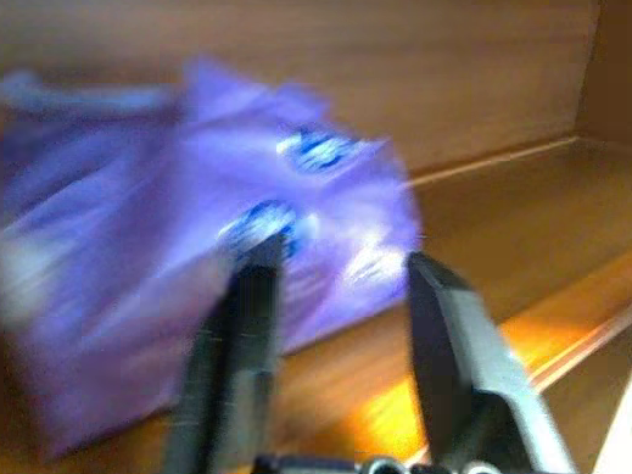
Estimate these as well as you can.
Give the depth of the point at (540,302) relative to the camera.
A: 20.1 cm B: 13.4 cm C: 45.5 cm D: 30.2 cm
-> A
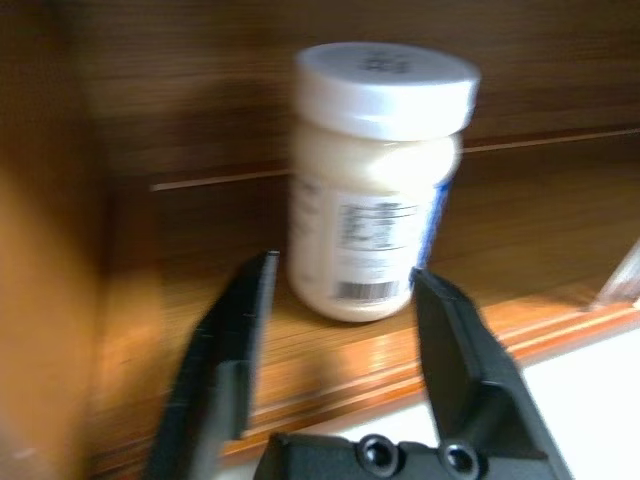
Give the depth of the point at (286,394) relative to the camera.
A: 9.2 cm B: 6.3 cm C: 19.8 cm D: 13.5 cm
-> D
